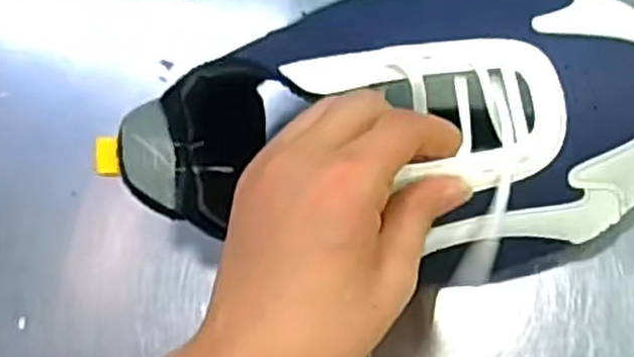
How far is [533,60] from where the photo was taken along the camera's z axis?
0.34m

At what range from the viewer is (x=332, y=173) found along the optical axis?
272 millimetres

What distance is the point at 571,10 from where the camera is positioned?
358mm

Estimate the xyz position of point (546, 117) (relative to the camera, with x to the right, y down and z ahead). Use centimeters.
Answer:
(10.1, -2.6, 33.4)

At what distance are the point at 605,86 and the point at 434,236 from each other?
0.10m

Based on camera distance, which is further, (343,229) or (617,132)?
(617,132)

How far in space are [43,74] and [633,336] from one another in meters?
0.36

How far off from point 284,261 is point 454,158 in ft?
0.32

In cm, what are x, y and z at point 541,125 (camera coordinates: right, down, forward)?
(9.8, -2.3, 33.5)

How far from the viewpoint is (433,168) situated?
12.93 inches

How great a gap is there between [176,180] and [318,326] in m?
0.12

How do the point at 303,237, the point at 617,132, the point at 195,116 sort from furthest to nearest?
the point at 195,116 > the point at 617,132 > the point at 303,237

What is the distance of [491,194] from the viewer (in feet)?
1.10

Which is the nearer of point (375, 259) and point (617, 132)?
point (375, 259)

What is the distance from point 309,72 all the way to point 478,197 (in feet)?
0.30

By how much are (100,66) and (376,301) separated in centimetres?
26.0

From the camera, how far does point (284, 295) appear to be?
27.2 cm

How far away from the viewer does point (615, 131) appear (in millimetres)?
334

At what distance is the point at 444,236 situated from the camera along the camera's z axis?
357mm

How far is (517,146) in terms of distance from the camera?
1.095 feet

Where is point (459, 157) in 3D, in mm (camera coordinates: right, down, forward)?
(61, -9, 330)

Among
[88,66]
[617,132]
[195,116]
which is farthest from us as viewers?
[88,66]
